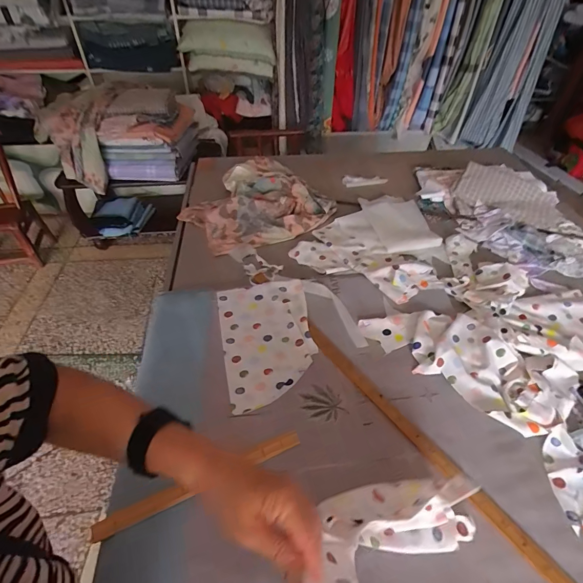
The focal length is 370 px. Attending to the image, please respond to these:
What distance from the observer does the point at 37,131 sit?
2158 millimetres

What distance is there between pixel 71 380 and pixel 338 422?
439 millimetres

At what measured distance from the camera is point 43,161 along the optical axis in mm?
2276

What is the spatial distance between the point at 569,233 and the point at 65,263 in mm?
2536

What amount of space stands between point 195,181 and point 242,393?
2.980 feet

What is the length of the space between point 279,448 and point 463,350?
16.57 inches

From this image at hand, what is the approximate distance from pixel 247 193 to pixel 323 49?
5.771 ft

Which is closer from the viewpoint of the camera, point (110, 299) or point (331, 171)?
point (331, 171)

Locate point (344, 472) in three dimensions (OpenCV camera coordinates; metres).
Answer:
(0.086, 0.294, 0.595)

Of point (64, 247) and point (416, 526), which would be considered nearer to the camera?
point (416, 526)

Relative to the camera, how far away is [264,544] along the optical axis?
318mm

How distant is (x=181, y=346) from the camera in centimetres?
76.1

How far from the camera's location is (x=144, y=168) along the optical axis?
1911 mm

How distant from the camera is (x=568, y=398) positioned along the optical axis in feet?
2.30

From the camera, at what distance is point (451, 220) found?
1.12m

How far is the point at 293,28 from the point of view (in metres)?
2.30

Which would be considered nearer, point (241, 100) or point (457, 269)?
point (457, 269)

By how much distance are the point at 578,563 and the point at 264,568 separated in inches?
17.43

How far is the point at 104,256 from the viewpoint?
8.000 feet

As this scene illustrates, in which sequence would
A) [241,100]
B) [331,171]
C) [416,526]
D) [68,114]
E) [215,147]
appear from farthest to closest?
[241,100] → [215,147] → [68,114] → [331,171] → [416,526]

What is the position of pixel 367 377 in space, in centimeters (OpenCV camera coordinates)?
(15.0, 16.9, 71.7)

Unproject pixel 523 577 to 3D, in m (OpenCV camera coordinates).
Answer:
(0.316, 0.391, 0.498)

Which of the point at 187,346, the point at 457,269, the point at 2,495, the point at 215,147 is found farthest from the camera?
the point at 215,147
